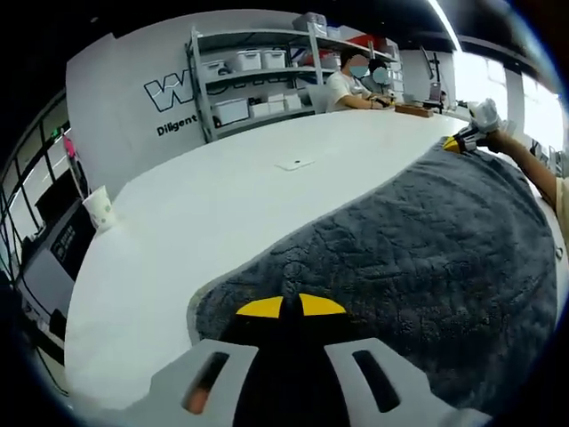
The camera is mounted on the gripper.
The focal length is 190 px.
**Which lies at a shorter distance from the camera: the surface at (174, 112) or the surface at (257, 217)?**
The surface at (257, 217)

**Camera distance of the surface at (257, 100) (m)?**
2.33 metres

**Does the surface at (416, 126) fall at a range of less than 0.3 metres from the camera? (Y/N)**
N

